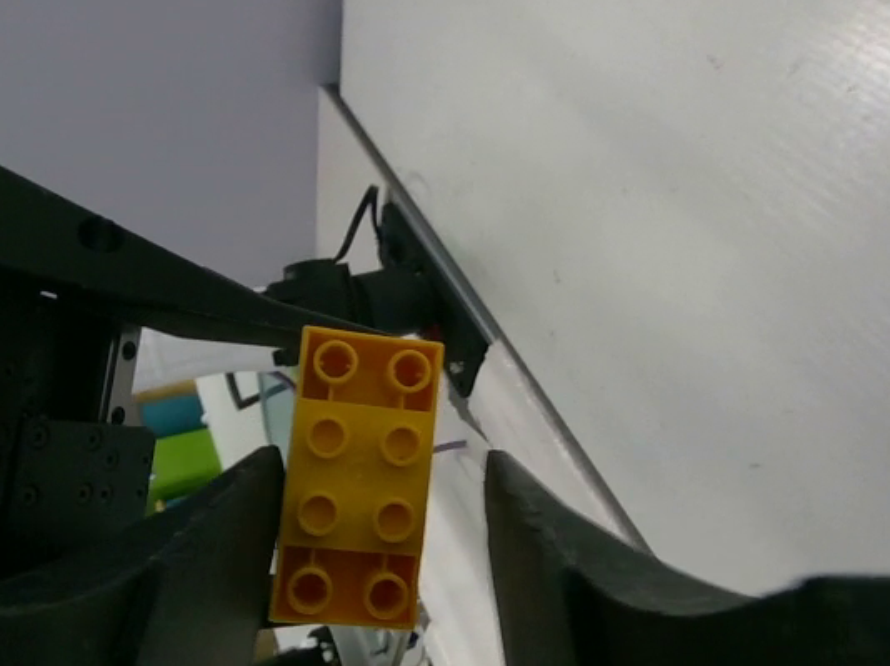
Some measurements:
fingertip distance (the yellow lego at (357, 480)) ... 1.2 centimeters.
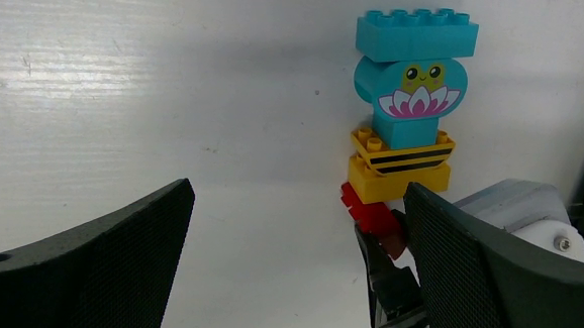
fingertip distance (the cyan brick) ... 11.5 centimeters.
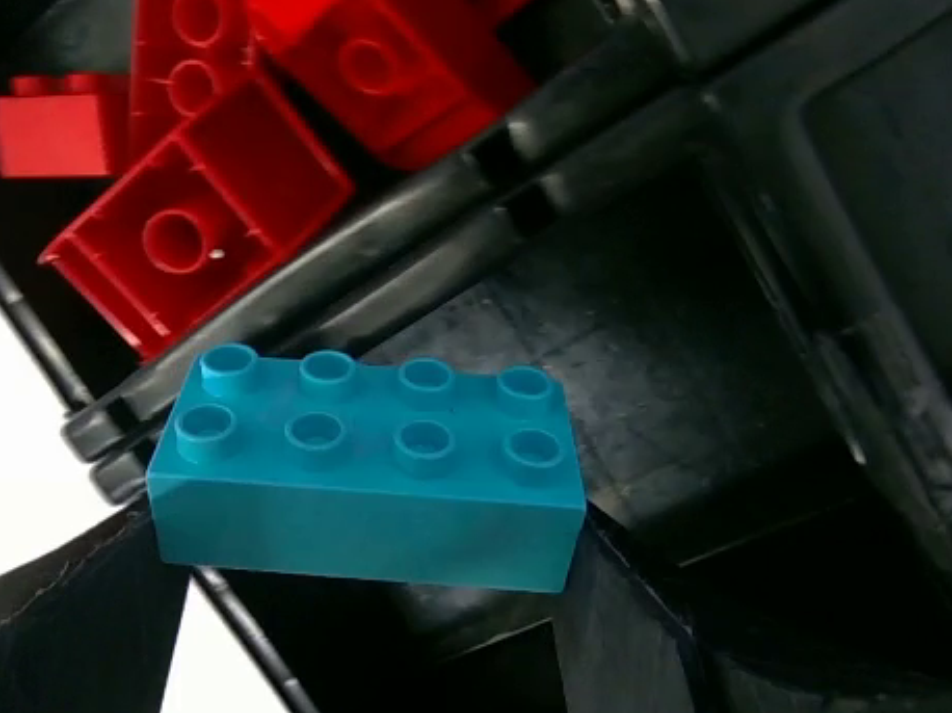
fingertip distance (the long brick at (364, 456)) ... 2.8 centimeters.
